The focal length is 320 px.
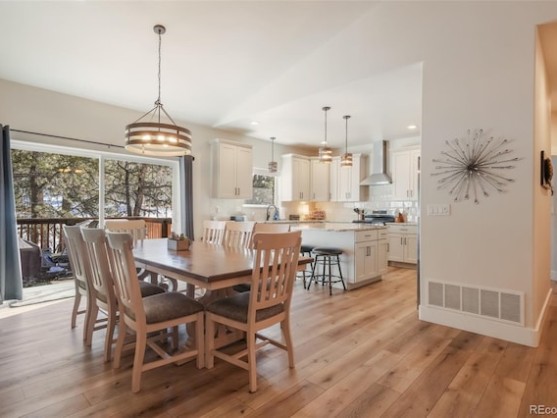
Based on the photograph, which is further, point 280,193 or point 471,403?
point 280,193

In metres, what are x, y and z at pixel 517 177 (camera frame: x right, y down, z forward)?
(2.07, -0.28, 2.80)

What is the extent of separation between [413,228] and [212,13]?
4913 millimetres

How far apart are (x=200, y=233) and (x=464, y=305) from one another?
4197mm

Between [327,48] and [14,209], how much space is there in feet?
13.8

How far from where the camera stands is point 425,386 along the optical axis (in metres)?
2.09

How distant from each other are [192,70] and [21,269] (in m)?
3.27

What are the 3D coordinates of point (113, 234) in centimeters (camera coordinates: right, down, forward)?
(-102, 15, 201)

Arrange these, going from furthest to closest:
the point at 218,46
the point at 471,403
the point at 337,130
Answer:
the point at 337,130
the point at 218,46
the point at 471,403

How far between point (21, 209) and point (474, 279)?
529 centimetres

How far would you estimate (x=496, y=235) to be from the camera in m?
2.90

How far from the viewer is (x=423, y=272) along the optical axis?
334cm

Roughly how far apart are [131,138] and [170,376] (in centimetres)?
181

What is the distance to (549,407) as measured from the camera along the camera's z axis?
1868 millimetres

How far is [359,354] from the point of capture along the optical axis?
253cm

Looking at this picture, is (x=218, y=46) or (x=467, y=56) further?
(x=218, y=46)

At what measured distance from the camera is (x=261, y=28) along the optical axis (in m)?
3.53

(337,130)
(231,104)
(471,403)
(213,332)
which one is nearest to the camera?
(471,403)

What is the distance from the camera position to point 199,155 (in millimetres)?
5747

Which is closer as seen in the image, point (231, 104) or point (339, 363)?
point (339, 363)

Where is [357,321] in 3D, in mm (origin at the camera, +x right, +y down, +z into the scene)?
(802, 1139, 3275)

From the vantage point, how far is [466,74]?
120 inches

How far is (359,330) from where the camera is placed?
303 cm
